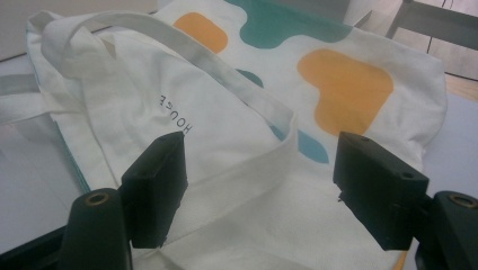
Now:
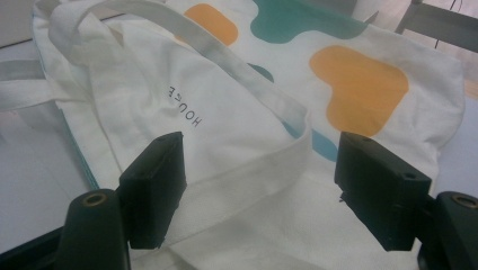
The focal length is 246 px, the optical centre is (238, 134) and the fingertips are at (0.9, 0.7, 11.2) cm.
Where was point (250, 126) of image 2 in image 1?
[238, 131]
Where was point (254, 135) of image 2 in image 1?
[242, 140]
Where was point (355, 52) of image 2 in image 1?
[341, 55]
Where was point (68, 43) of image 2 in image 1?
[60, 57]
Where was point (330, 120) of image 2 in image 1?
[318, 122]
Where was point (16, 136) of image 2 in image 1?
[13, 148]
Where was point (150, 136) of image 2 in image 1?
[142, 144]
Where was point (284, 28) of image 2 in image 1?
[273, 34]
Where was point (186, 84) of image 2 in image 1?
[177, 93]
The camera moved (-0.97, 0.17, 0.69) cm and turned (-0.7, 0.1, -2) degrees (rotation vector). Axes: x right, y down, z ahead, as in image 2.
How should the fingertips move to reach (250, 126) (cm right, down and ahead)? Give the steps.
In image 1: (238, 131)
Lens distortion: small
With the camera's turn undone = (238, 131) rotated by (0.7, -0.1, 2) degrees = (238, 128)
Disparity in x = 238 − 250 = -12 px
Pixels from centre = 238 − 238 = 0 px
Depth = (focal length × move right − pixels from centre × move ahead) / disparity = (246 × (-0.97) − 0 × 0.69) / (-12) = (-238.62 − 0) / (-12) = -238.62 / (-12) = 19.9 cm
Right of the camera = (x − centre x) × depth / focal length = (250 − 238) × 19.9 / 246 = 1.0 cm
Down from the camera = (y − centre y) × depth / focal length = (126 − 134) × 19.9 / 246 = -0.6 cm
Offset = (right, down, depth) − fingertips = (1.0, -0.6, 19.9) − (0.9, 0.7, 11.2) = (0.1, -1.3, 8.7) cm
Between the fingers? no
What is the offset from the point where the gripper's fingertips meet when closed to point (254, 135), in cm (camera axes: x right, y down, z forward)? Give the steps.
In image 1: (242, 140)
Lens distortion: small, but there's too little parallax to triangulate reliably
Depth ≈ 19.0 cm
Right of the camera = (x − centre x) × depth / focal length = (254 − 238) × 19.0 / 246 = 1.2 cm
Down from the camera = (y − centre y) × depth / focal length = (135 − 134) × 19.0 / 246 = 0.1 cm
Offset = (right, down, depth) − fingertips = (1.2, 0.1, 19.0) − (0.9, 0.7, 11.2) = (0.3, -0.6, 7.8) cm
Between the fingers? no
